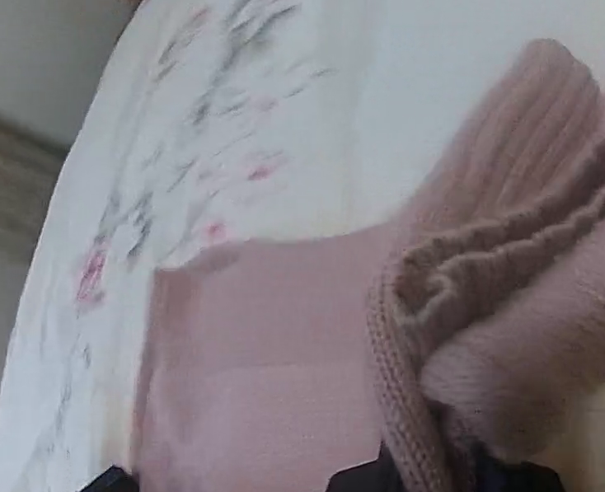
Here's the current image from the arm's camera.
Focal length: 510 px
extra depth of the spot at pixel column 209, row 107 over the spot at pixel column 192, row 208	3.1 inches.
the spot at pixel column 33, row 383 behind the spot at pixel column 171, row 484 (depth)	15.6 inches.
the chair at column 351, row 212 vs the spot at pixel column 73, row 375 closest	Not found.
